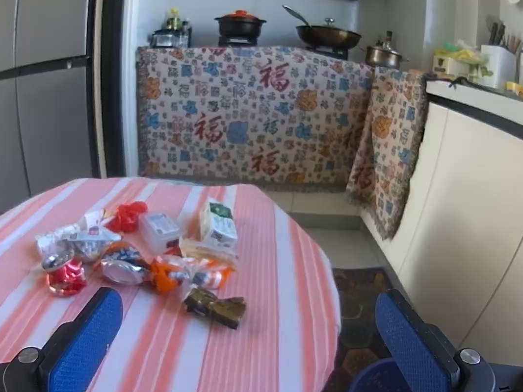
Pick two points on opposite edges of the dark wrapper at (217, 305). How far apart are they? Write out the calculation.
True size ≈ 6.8 cm
Edges: (188, 294), (242, 315)
Apparent size = sqrt((242 - 188)^2 + (315 - 294)^2) = 58 px
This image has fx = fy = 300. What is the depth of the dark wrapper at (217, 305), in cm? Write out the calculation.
Distance from the camera = focal length * true size / apparent size = 300 * 6.8 / 58 = 35.2 cm
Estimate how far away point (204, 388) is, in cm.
25.9
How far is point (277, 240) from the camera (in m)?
0.51
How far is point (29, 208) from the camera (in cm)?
53.0
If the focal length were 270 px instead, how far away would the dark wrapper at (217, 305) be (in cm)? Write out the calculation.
Distance from the camera = focal length * true size / apparent size = 270 * 6.8 / 58 = 31.7 cm
